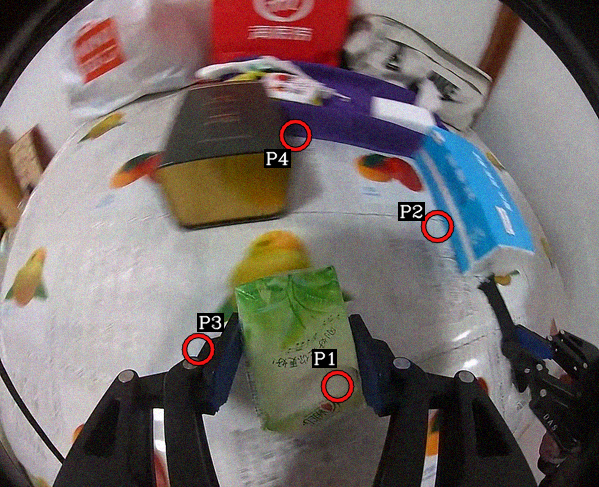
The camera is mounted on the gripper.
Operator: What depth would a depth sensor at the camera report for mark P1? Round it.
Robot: 0.08 meters
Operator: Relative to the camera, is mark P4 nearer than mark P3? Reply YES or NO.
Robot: NO
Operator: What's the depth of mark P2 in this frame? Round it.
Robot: 0.19 meters
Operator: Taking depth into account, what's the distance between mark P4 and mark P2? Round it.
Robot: 0.17 meters
